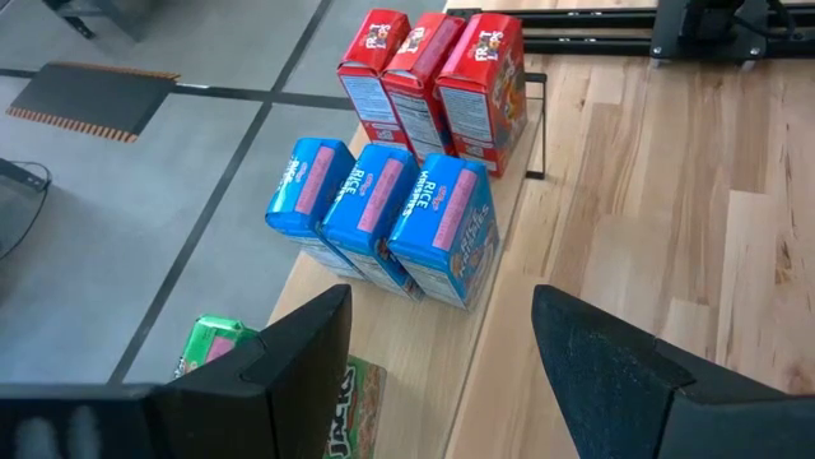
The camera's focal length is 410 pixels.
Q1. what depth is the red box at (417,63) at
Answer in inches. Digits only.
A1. 12

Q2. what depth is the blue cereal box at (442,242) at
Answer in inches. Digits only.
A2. 10

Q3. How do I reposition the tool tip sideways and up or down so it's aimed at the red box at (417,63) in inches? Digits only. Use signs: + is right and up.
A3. [+0, +3]

